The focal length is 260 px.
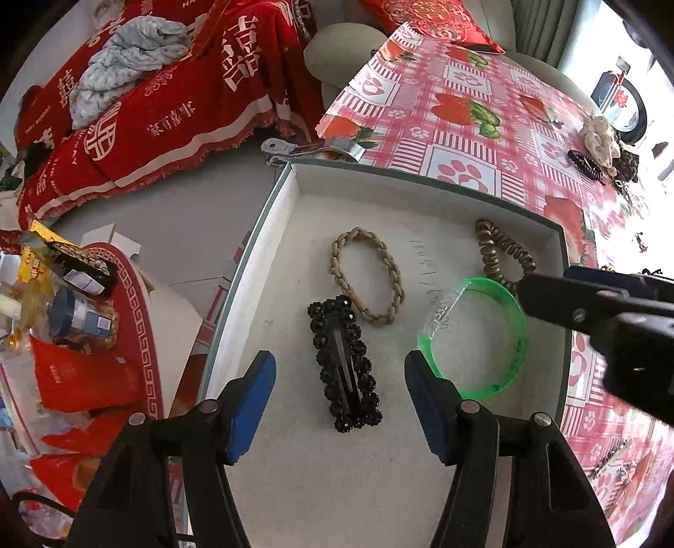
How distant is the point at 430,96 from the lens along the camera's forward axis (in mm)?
236

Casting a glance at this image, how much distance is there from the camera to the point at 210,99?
60.1 cm

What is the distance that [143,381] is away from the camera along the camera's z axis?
34.4cm

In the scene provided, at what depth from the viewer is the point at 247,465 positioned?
0.132m

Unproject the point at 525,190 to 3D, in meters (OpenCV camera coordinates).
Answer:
(0.175, -0.092, 0.187)

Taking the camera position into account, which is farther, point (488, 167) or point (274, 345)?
point (488, 167)

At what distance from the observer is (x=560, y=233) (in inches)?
5.40

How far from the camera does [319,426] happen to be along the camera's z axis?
0.138 metres

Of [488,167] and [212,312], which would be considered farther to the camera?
[488,167]

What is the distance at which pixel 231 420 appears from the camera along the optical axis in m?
0.069

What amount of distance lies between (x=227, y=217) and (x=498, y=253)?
0.873 m

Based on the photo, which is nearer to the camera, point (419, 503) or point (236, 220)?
point (419, 503)

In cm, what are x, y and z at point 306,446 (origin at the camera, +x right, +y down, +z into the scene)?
(-2.0, 9.5, 13.5)

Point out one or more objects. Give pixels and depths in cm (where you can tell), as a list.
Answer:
- white tray (295, 219): 18.4 cm
- braided beige hair tie (367, 276)
- black beaded hair clip (343, 365): 14.1 cm
- green bangle (480, 337)

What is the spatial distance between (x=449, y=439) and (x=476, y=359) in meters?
0.096

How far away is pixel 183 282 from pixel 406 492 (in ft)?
2.918

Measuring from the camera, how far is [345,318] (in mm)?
152

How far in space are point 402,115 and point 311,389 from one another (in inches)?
10.54
